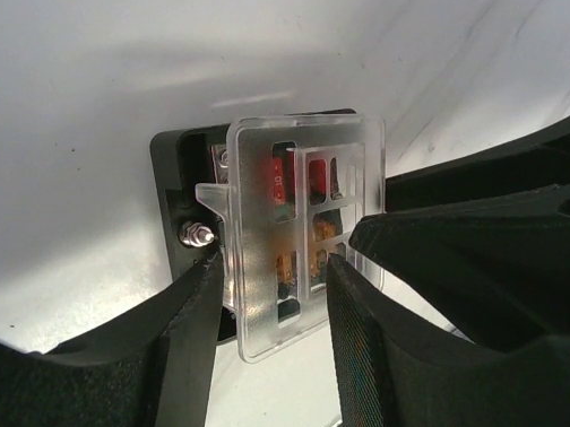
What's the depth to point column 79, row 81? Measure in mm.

162 millimeters.

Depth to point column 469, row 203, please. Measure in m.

0.157 meters.

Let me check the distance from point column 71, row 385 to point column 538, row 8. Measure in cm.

38.6 centimeters.

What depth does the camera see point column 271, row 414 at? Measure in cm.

23.8 centimeters.

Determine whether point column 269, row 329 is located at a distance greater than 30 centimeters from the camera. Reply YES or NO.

NO.

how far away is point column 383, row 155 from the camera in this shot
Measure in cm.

19.9 centimeters.

